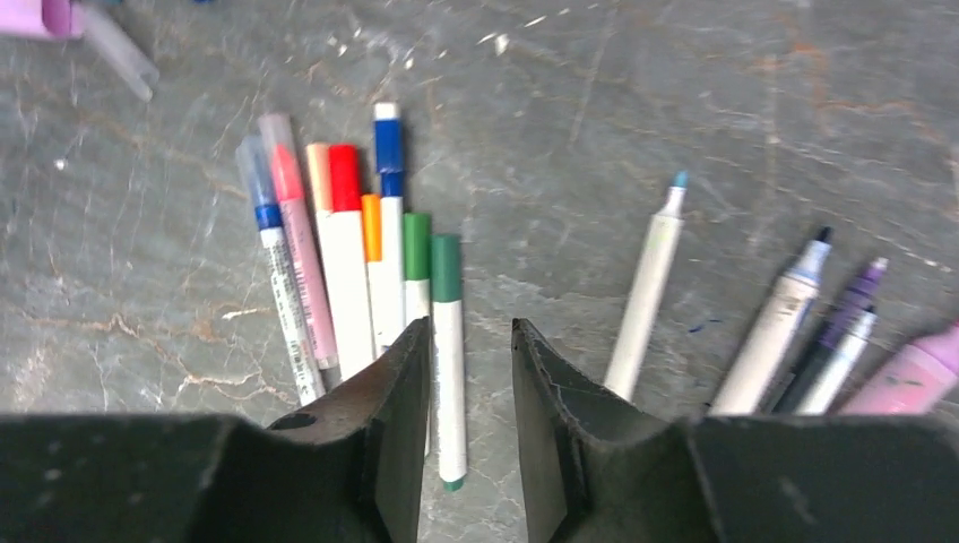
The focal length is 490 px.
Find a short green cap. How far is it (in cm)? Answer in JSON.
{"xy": [445, 243], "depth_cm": 22.0}
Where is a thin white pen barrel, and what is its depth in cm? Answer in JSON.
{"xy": [750, 376], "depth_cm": 21.4}
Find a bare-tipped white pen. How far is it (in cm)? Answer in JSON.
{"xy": [667, 220], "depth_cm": 21.3}
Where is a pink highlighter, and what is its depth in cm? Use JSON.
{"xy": [917, 378], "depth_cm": 20.8}
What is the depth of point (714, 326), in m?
0.225
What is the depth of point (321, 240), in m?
0.224
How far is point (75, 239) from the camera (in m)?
0.242
